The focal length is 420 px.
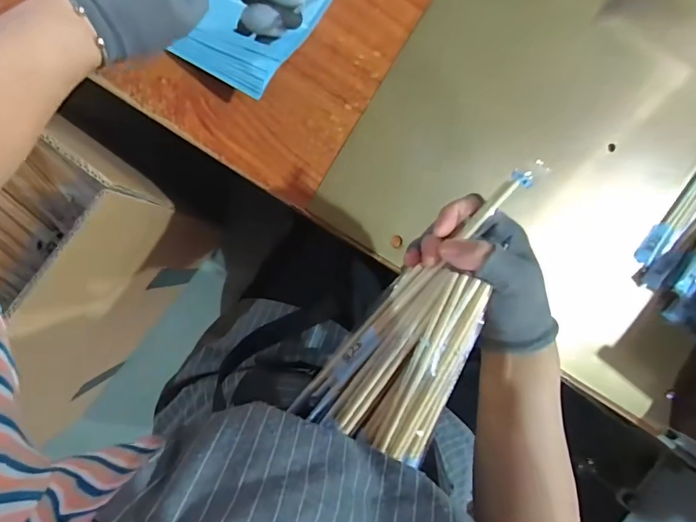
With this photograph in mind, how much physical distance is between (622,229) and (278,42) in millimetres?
468

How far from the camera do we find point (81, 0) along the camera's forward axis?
0.339 meters

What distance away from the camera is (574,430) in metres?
1.050

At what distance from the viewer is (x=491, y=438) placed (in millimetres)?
347

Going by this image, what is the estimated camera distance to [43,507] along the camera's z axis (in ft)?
0.564

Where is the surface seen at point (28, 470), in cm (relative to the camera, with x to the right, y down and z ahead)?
(-14.6, 9.7, 18.8)

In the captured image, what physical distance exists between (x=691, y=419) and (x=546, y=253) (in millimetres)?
272

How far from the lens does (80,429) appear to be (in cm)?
87.8

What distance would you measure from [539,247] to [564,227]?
0.144 ft

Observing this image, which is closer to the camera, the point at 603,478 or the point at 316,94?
the point at 316,94

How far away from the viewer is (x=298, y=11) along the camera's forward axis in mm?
436

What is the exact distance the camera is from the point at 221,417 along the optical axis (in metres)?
0.271

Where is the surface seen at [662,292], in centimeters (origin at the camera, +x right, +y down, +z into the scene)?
(37.7, 3.9, 50.1)

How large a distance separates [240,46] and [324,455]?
0.381 metres

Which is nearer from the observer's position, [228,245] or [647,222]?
[647,222]

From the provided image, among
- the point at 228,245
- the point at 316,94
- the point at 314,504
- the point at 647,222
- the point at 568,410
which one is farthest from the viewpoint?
the point at 568,410

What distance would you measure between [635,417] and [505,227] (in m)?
0.382

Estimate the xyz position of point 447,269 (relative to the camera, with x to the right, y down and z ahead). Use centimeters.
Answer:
(7.4, 0.8, 31.2)

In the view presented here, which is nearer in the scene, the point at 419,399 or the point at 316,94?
the point at 419,399

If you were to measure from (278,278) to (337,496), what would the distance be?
0.282 m

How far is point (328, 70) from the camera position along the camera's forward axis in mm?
456

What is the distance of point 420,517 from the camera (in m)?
0.261

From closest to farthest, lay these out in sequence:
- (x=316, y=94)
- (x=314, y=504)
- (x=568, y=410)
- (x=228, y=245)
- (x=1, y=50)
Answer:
(x=314, y=504)
(x=1, y=50)
(x=316, y=94)
(x=228, y=245)
(x=568, y=410)
